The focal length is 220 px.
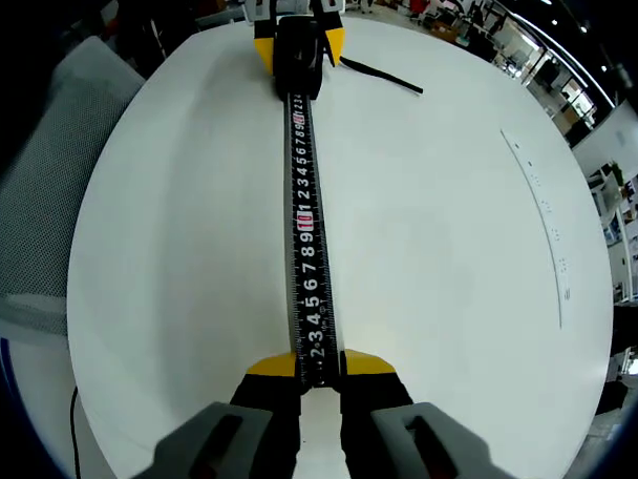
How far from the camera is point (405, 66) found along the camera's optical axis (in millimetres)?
250

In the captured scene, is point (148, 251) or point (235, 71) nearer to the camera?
point (148, 251)

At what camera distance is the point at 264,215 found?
0.151 m

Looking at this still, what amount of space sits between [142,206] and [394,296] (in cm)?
21.5

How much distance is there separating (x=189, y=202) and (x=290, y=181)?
0.081 metres

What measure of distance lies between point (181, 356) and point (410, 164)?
0.776 feet

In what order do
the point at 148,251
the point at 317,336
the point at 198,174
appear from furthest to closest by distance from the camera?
the point at 198,174 → the point at 148,251 → the point at 317,336

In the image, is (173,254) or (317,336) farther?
(173,254)

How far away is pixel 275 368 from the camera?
0.082 m

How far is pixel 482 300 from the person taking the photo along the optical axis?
14.2cm

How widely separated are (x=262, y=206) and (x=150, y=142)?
0.163 metres

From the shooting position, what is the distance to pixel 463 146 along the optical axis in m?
0.196

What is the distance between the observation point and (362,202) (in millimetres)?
160

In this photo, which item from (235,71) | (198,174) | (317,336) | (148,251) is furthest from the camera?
(235,71)

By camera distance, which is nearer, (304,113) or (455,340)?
(455,340)

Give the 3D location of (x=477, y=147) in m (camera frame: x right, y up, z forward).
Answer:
(0.191, 0.113, 0.201)

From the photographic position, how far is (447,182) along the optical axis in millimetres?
175

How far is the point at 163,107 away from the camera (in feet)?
0.621

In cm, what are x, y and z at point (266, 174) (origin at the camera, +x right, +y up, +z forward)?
(-4.1, 4.9, 16.2)

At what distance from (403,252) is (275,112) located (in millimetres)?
170

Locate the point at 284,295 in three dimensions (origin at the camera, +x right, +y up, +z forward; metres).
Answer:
(-0.021, -0.035, 0.135)

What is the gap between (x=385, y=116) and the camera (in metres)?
0.196

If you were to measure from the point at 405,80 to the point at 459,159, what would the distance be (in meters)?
0.145
